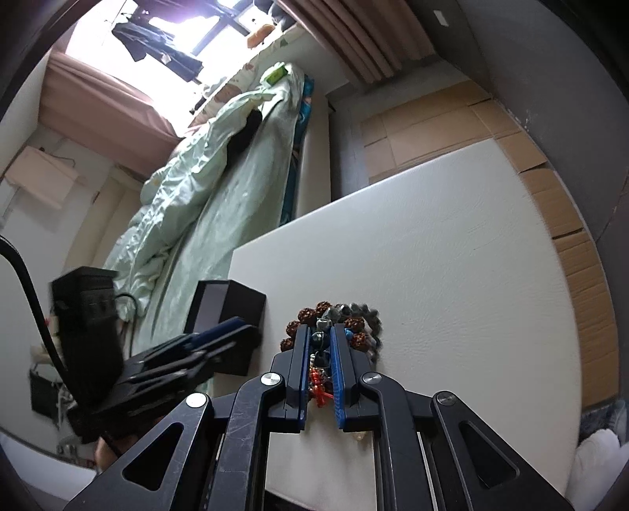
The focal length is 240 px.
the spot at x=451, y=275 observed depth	176 mm
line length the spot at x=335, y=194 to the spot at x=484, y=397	980 mm
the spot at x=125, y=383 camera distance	115 mm
